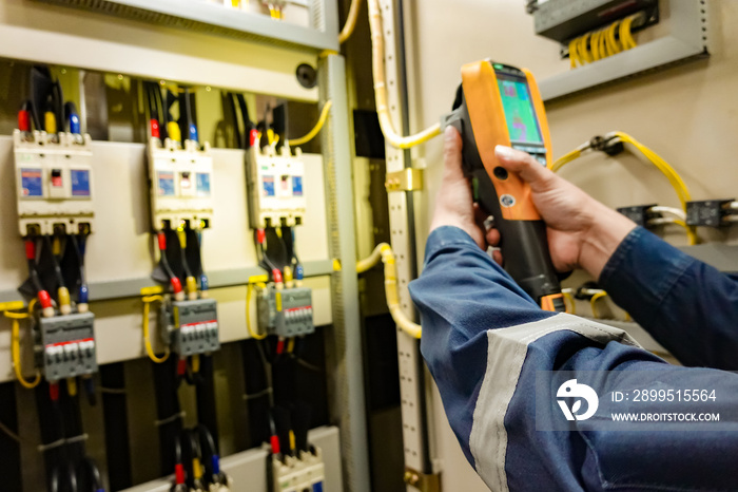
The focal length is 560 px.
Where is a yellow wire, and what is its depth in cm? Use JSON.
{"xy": [147, 329], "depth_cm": 80.9}
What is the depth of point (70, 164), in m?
0.73
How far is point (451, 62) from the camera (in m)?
0.85
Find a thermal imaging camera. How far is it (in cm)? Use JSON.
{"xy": [497, 187], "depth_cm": 64.0}
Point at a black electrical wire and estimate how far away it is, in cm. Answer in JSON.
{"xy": [55, 262], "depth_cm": 73.9}
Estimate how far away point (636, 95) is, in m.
0.65
